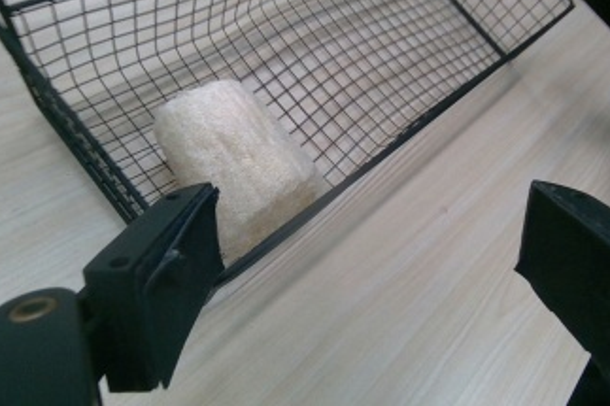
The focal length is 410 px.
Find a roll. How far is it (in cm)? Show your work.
Location: (237, 165)
Endpoints: (189, 89), (277, 227)
Apparent span = sqrt((277 - 189)^2 + (227 - 89)^2) = 164 px
True span: about 8.3 cm
Distance from the camera = focal length * true span / apparent span = 410 * 8.3 / 164 = 20.8 cm
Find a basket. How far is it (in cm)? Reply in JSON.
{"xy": [459, 17], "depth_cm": 40.6}
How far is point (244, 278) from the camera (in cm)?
23.4
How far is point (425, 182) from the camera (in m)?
0.31
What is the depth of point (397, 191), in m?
0.30
